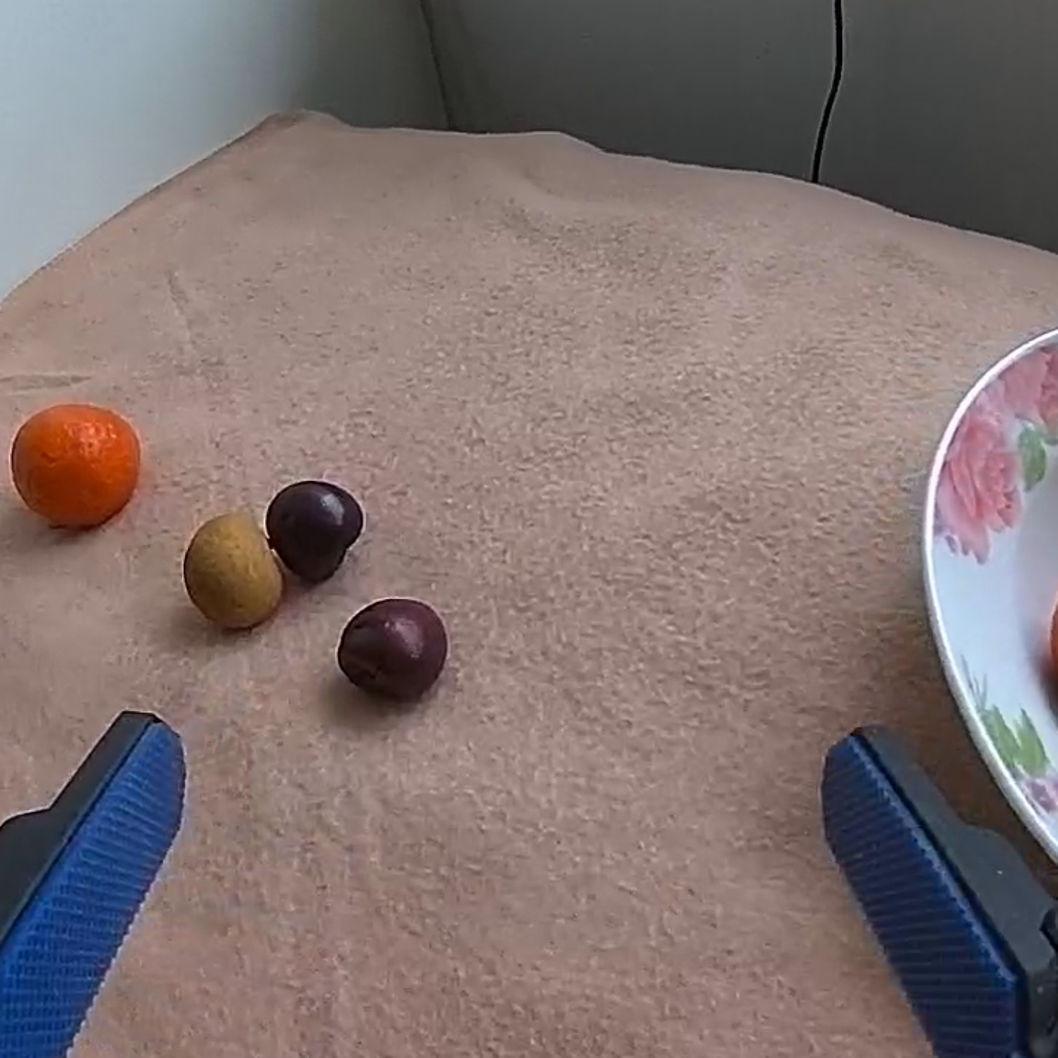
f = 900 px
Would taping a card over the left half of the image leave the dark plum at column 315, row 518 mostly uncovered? no
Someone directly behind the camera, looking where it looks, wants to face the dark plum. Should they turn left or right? left
